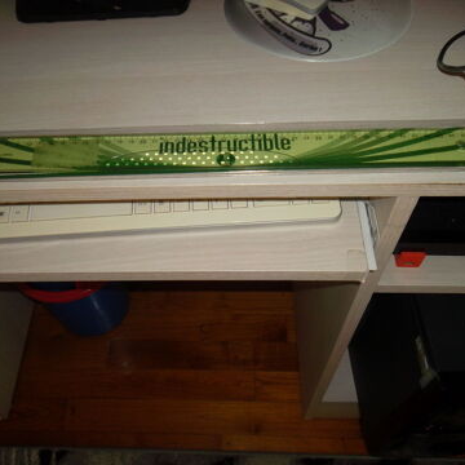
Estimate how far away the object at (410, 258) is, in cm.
52.4
